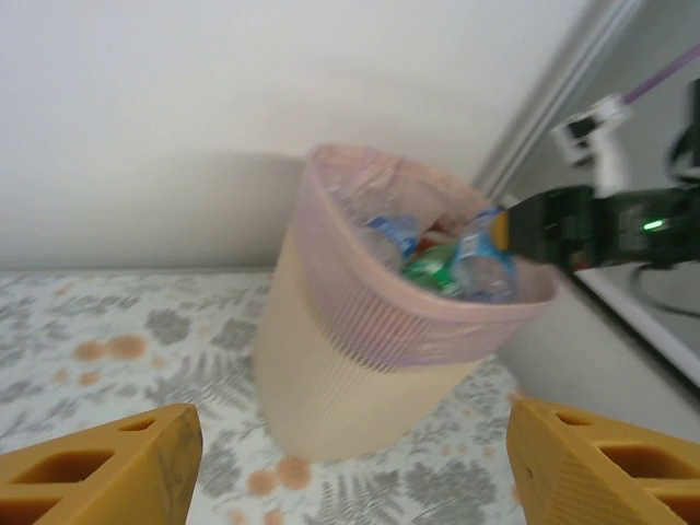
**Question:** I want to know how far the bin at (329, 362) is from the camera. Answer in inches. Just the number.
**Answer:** 15.9

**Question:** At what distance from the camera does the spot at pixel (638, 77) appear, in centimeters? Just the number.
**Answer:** 70.7

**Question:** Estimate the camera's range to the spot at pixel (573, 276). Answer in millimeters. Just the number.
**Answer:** 824

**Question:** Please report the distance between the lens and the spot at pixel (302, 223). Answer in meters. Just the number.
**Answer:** 0.390

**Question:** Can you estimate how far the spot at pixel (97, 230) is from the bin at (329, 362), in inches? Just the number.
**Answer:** 16.2

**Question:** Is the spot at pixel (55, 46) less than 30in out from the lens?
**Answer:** Yes

